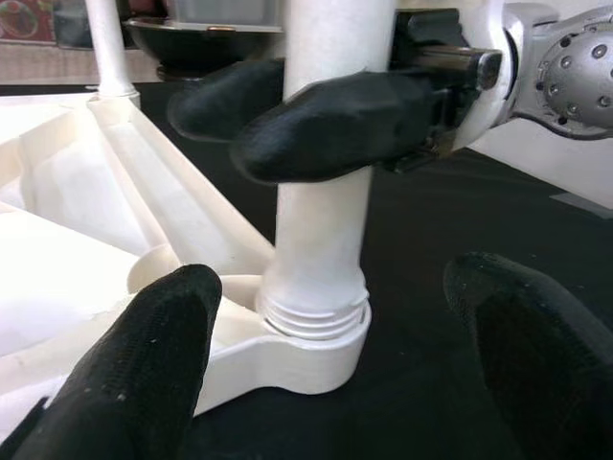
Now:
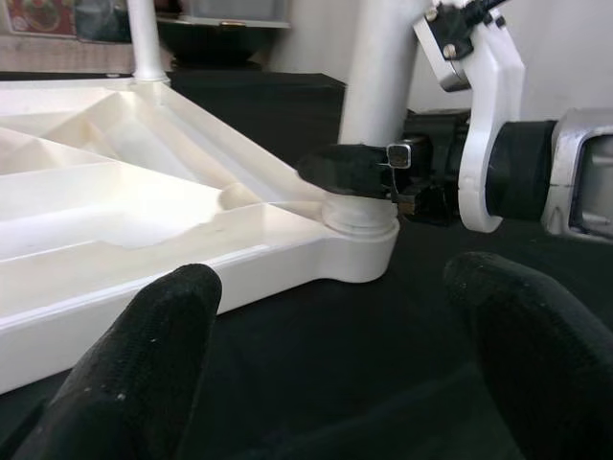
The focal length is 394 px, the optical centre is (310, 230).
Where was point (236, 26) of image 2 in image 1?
[225, 31]
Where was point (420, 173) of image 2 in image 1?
moved
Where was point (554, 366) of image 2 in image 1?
on the gripper
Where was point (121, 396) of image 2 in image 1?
on the gripper
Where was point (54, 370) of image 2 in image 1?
out of view
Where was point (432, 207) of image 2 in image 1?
moved
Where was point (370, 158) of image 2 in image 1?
moved
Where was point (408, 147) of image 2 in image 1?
moved
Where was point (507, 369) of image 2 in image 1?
on the gripper
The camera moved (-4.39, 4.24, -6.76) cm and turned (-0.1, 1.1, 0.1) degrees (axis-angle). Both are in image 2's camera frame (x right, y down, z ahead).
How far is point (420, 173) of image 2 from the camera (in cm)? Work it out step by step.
In image 1: it moved, so can't triangulate
Depth by eye: about 20.6 cm
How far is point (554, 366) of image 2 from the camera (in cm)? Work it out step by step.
In image 1: it moves with the camera, so can't triangulate
Depth by eye: about 6.4 cm
